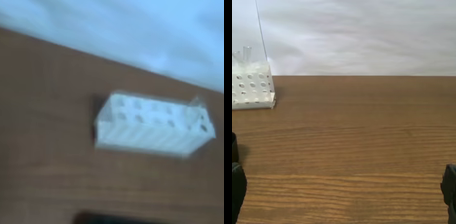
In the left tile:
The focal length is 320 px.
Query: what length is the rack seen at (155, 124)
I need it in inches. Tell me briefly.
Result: Best guess, 7.9 inches.
